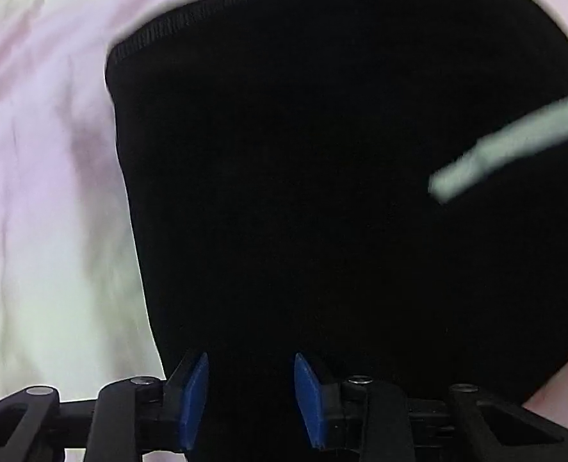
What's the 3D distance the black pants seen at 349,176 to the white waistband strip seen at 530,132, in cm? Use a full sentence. The Euclidean distance from the black pants seen at 349,176 to the white waistband strip seen at 530,132 measures 10.1cm.
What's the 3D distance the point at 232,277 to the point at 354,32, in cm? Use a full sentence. The Euclidean distance from the point at 232,277 to the point at 354,32 measures 14.1cm.
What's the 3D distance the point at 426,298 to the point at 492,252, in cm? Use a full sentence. The Euclidean distance from the point at 426,298 to the point at 492,252 measures 4.0cm.
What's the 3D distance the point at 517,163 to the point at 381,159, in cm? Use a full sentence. The Euclidean distance from the point at 517,163 to the point at 381,159 measures 6.9cm.
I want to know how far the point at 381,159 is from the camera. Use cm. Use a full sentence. Relative to the camera, the point at 381,159 sits at a depth of 20.7cm.
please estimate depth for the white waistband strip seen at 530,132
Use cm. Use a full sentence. The z-distance from the camera to the white waistband strip seen at 530,132 is 21.6cm.
